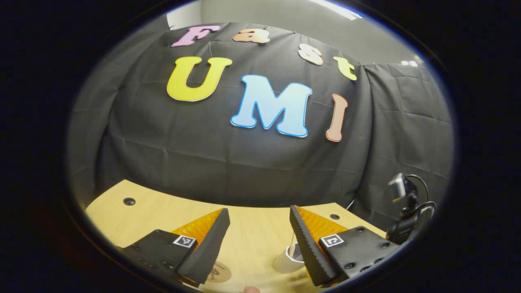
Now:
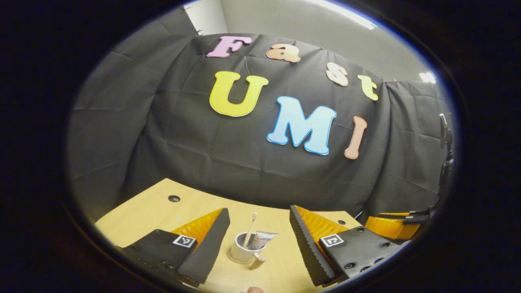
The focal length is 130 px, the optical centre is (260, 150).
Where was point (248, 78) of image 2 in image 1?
[210, 60]
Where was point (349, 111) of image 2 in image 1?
[326, 89]
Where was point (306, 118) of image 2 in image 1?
[276, 96]
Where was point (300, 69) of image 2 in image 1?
[270, 49]
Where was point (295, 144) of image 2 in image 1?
[266, 126]
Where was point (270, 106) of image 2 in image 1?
[234, 86]
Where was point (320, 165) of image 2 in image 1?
[299, 150]
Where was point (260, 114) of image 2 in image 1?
[222, 97]
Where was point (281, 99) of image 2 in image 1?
[246, 77]
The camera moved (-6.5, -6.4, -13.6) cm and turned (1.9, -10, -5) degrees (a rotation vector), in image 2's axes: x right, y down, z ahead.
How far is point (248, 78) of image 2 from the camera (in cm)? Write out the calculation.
Match in image 1: (210, 60)
Lens distortion: too large to triangulate
Depth by eye ≈ 73.5 cm
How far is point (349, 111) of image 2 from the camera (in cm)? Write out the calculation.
Match in image 1: (326, 89)
Lens distortion: too large to triangulate
Depth by eye ≈ 77.5 cm
